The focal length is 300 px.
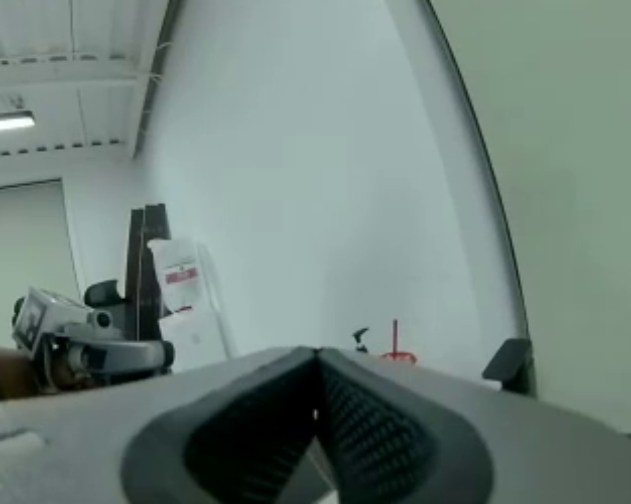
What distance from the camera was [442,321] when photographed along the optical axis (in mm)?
580

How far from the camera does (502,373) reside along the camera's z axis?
1.141ft

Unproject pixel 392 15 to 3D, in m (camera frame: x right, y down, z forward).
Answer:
(0.151, -0.456, 0.475)

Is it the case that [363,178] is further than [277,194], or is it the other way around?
[277,194]

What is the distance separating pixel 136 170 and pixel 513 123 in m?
4.144

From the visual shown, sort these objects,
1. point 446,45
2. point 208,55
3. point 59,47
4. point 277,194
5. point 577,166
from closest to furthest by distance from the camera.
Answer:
point 577,166
point 446,45
point 277,194
point 208,55
point 59,47

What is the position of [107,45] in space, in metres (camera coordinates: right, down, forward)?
(-1.545, -1.448, 1.659)

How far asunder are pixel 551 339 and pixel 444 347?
0.236 meters

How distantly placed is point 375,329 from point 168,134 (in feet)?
6.790

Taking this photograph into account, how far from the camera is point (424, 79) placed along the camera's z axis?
50.6 centimetres

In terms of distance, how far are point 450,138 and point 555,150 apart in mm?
201

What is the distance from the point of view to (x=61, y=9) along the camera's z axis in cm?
117.4

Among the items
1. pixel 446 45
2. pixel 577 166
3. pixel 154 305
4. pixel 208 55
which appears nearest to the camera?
pixel 577 166

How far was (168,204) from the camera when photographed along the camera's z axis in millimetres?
2403

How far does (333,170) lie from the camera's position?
72.3cm

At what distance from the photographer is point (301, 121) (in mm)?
774

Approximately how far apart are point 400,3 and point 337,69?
0.206 metres

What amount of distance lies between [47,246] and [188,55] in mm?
3106

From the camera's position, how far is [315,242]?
85.6 cm

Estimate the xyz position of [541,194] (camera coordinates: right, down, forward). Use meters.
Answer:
(0.434, -0.097, 0.500)

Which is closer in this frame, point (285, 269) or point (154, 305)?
point (285, 269)

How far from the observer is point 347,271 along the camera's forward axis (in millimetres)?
776

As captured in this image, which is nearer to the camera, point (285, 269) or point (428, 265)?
point (428, 265)
